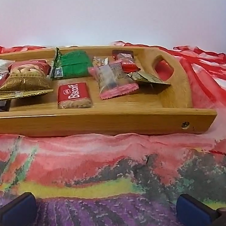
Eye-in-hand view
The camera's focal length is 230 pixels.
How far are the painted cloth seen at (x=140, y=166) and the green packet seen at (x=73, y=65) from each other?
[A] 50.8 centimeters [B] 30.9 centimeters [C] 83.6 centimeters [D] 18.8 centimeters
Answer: D
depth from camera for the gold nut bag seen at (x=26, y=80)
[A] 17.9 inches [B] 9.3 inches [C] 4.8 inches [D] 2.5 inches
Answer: B
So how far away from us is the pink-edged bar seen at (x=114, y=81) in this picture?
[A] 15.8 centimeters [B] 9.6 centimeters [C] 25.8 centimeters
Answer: C
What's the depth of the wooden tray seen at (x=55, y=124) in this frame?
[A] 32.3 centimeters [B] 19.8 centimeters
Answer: B
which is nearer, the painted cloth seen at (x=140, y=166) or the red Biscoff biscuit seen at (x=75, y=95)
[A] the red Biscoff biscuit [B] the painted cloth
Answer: B
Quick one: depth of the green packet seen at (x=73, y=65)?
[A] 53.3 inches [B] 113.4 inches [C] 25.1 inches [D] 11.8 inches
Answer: D
